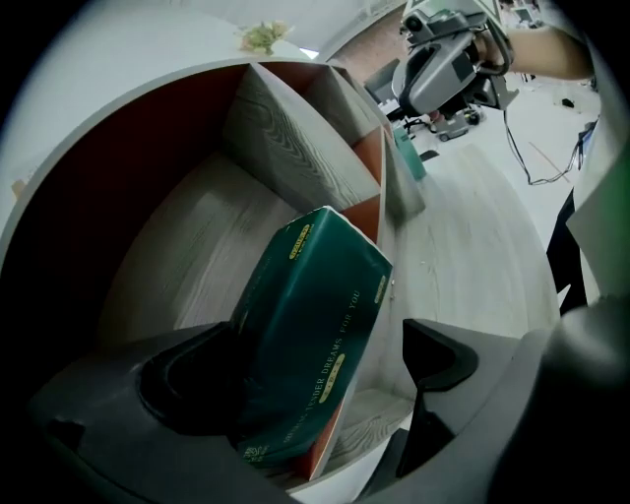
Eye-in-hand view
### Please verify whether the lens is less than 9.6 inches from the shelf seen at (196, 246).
yes

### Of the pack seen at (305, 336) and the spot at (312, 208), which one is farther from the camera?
the spot at (312, 208)

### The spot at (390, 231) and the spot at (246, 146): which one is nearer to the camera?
the spot at (246, 146)

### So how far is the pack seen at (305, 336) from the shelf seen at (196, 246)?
6.4 inches

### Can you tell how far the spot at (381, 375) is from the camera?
13.2 inches

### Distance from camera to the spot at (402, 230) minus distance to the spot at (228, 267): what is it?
15.3 inches

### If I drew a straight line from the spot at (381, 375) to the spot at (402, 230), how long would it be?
20.5 inches

